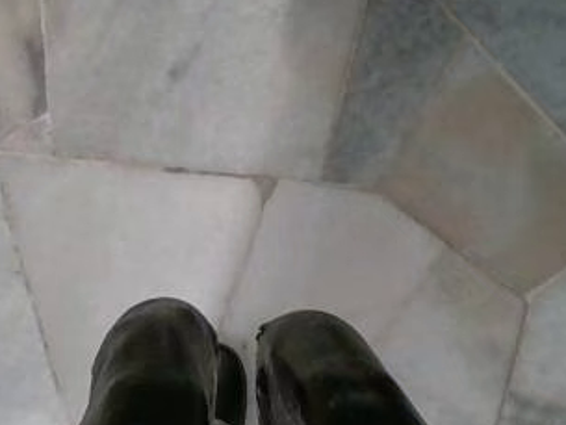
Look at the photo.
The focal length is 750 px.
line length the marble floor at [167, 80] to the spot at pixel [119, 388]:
24 in
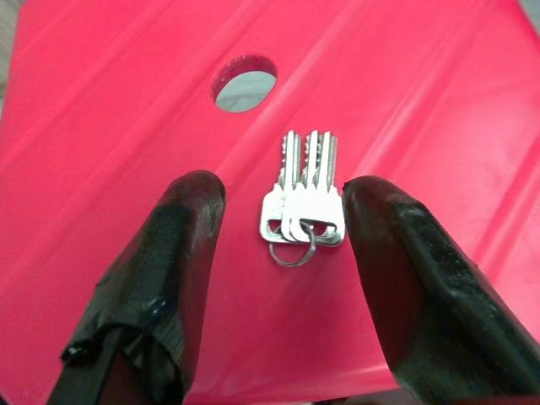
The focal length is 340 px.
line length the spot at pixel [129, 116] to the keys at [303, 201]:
4 in
